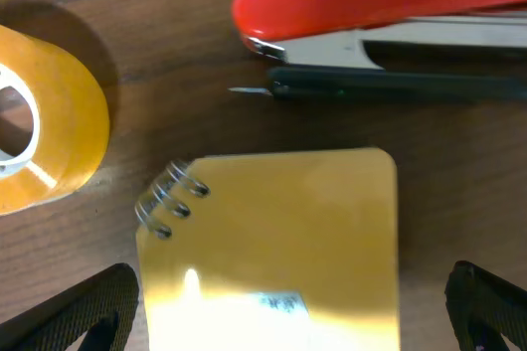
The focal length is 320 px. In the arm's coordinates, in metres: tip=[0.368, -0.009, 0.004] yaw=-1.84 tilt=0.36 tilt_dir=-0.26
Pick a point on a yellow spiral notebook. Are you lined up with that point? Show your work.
Yellow spiral notebook: at (266, 235)
Spot straight below the gripper: (286, 284)
Gap right in the image ≈ -0.005 m
Gap up in the image ≈ 0.015 m
Image right, in the arm's axes = (cos(yaw), sin(yaw)) = (cos(-1.84), sin(-1.84)) = (-0.266, -0.964)
Image up, in the arm's axes = (-sin(yaw), cos(yaw)) = (0.964, -0.266)
Move = gap right * image right + gap up * image up = -0.005 * (-0.266, -0.964) + 0.015 * (0.964, -0.266) = (0.016, 0.001) m
New position = tip + move = (0.368, -0.009) + (0.016, 0.001) = (0.384, -0.008) m
Length of the move = sqrt(0.016^2 + 0.001^2) = 0.016 m
Lined up (within 0.02 m)? 0.016 < 0.02, so yes
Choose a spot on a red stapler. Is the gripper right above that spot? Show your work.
Red stapler: at (308, 29)
Spot straight below the gripper: (286, 284)
Gap right in the image ≈ 0.006 m
Gap up in the image ≈ 0.072 m
Image right, in the arm's axes = (cos(yaw), sin(yaw)) = (cos(-1.84), sin(-1.84)) = (-0.266, -0.964)
Image up, in the arm's axes = (-sin(yaw), cos(yaw)) = (0.964, -0.266)
Move = gap right * image right + gap up * image up = 0.006 * (-0.266, -0.964) + 0.072 * (0.964, -0.266) = (0.068, -0.025) m
New position = tip + move = (0.368, -0.009) + (0.068, -0.025) = (0.436, -0.034) m
Length of the move = sqrt(0.068^2 + (-0.025)^2) = 0.072 m
Lined up (within 0.02 m)? 0.072 >= 0.02, so no
